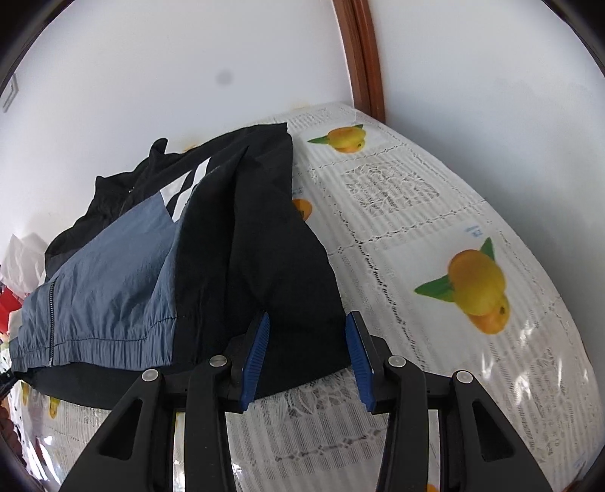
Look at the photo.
Query: The spot at pixel [397, 125] is how far from the camera?
Result: 0.389 meters
Query: The spot at pixel [291, 315] is how far from the camera?
Result: 0.122 meters
Query: The spot at pixel [115, 250] is how far from the camera?
Result: 0.208 meters
